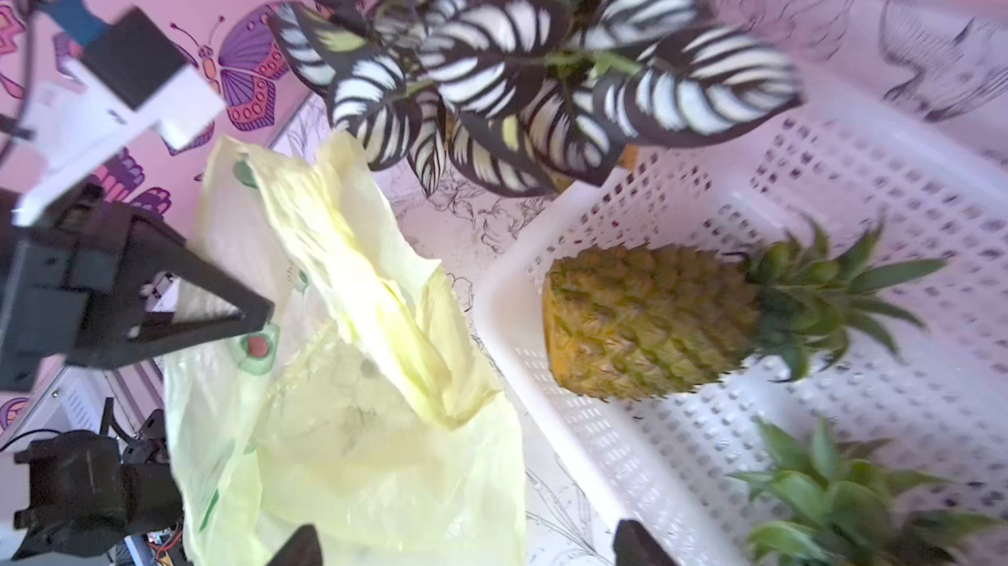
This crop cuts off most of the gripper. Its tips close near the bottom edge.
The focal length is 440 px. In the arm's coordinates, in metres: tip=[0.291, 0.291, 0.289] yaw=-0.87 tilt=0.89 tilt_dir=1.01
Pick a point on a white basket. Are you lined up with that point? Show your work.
White basket: pixel (989, 408)
Where the gripper would land if it went straight down: (599, 501)
Gap right in the picture ~ 0.242 m
Gap up in the picture ~ 0.055 m
Picture right, in the arm's axes = (cos(yaw), sin(yaw)) = (cos(-0.87), sin(-0.87)) = (0.645, -0.764)
Picture up, in the arm's axes = (-sin(yaw), cos(yaw)) = (0.764, 0.645)
Move = gap right * picture right + gap up * picture up = 0.242 * (0.645, -0.764) + 0.055 * (0.764, 0.645) = (0.198, -0.149) m
New position = tip + move = (0.291, 0.291) + (0.198, -0.149) = (0.489, 0.142) m
Distance to move = sqrt(0.198**2 + (-0.149)**2) = 0.248 m
Lined up (within 0.02 m)? 0.248 >= 0.02, so no
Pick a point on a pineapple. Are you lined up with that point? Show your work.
Pineapple: pixel (654, 318)
Where the gripper would land if it went straight down: (599, 501)
Gap right in the picture ~ 0.052 m
Gap up in the picture ~ 0.097 m
Picture right, in the arm's axes = (cos(yaw), sin(yaw)) = (cos(-0.87), sin(-0.87)) = (0.645, -0.764)
Picture up, in the arm's axes = (-sin(yaw), cos(yaw)) = (0.764, 0.645)
Move = gap right * picture right + gap up * picture up = 0.052 * (0.645, -0.764) + 0.097 * (0.764, 0.645) = (0.108, 0.023) m
New position = tip + move = (0.291, 0.291) + (0.108, 0.023) = (0.399, 0.314) m
Distance to move = sqrt(0.108**2 + 0.023**2) = 0.110 m
Lined up (within 0.02 m)? 0.110 >= 0.02, so no
